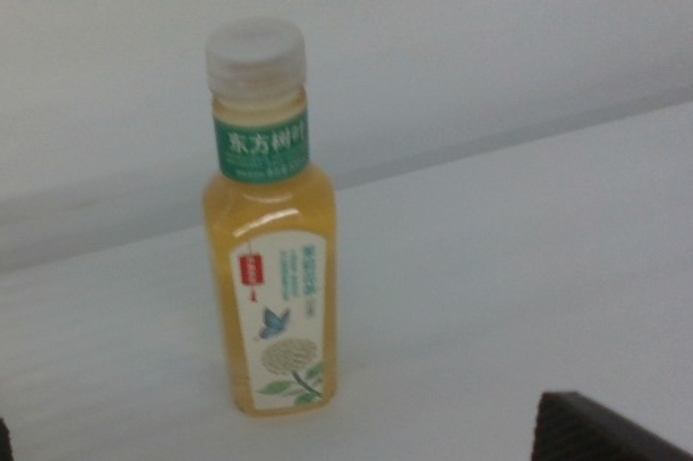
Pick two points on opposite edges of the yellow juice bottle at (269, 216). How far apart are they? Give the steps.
Physical span: about 5.8 cm
Opposite edges: (205, 223), (334, 209)
Span in the image = sqrt((334 - 205)^2 + (223 - 209)^2) = 130 px
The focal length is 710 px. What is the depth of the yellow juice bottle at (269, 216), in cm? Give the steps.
Depth = focal length * physical span / span in the image = 710 * 5.8 / 130 = 31.7 cm
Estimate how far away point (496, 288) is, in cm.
46.0
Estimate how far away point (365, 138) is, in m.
0.588
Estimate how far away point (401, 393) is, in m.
0.400
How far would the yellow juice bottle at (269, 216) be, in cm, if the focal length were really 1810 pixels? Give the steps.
Depth = focal length * physical span / span in the image = 1810 * 5.8 / 130 = 80.8 cm
